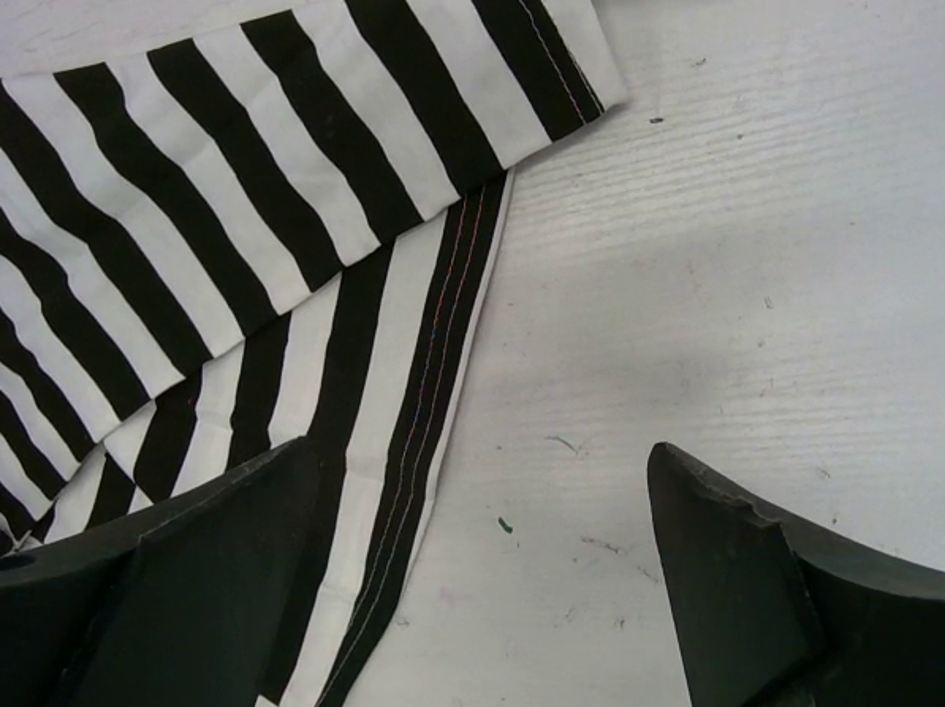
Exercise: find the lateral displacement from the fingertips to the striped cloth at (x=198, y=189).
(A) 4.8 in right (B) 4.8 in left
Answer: B
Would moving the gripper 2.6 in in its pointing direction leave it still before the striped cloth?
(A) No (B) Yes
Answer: B
